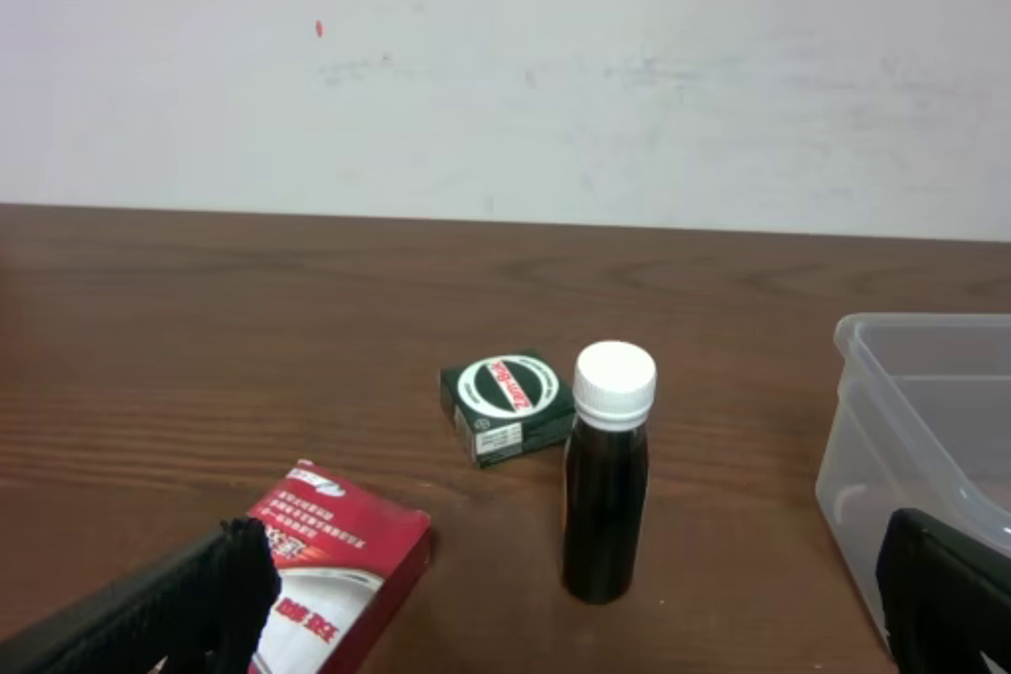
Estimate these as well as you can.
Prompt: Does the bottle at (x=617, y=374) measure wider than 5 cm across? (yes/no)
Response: no

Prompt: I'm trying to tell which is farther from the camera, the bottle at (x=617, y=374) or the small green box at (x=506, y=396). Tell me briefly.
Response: The small green box.

